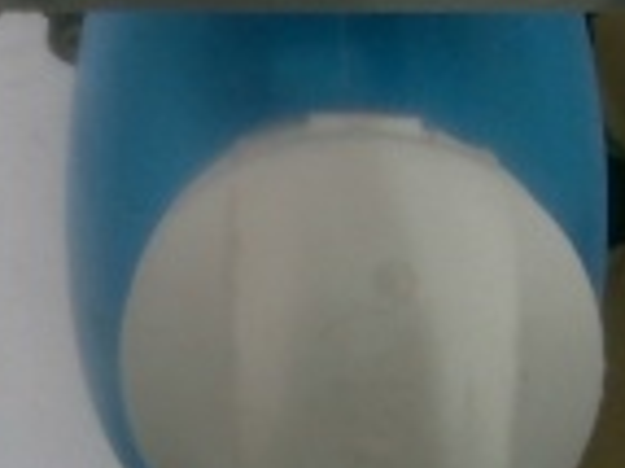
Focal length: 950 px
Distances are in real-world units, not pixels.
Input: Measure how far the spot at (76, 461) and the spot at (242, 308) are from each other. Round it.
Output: ~12 inches
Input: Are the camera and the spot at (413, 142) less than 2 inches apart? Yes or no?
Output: no
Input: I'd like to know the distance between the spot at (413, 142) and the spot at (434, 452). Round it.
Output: ~1 inch
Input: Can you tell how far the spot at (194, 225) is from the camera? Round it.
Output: ~3 inches
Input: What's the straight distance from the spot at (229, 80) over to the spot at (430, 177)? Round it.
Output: ~1 inch
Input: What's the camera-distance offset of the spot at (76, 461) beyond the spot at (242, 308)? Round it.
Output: ~11 inches
